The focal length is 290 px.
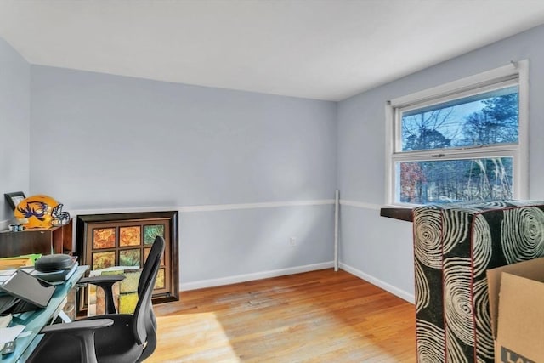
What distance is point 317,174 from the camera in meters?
3.92

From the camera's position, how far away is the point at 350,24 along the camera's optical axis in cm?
196

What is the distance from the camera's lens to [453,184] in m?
2.67

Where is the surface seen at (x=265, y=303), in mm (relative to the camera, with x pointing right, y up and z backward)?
(-65, -1243, -2955)

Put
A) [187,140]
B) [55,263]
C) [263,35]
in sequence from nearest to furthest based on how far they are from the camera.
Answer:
[55,263] → [263,35] → [187,140]

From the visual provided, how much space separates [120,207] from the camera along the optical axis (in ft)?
9.71

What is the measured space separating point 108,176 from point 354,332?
2.74m

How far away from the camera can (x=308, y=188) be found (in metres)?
3.88

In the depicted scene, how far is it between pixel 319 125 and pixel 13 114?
3167 millimetres

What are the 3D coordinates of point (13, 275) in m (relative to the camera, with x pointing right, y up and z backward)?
(-1.26, -0.45, -1.41)

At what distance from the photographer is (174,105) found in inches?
125

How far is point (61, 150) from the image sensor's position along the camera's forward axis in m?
2.77

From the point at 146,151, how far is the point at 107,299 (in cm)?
172

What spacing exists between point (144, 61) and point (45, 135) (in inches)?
46.5

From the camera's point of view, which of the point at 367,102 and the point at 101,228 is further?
the point at 367,102

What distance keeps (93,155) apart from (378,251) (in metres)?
3.24

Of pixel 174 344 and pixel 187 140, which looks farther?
pixel 187 140

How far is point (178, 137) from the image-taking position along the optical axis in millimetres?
3184

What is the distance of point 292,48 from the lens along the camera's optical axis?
2.34 meters

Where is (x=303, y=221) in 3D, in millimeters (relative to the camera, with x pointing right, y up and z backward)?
(425, -533, -3857)

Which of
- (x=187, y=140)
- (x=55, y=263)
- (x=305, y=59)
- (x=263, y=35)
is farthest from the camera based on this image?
(x=187, y=140)

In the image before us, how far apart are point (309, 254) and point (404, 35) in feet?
9.11

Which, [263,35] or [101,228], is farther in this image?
[101,228]
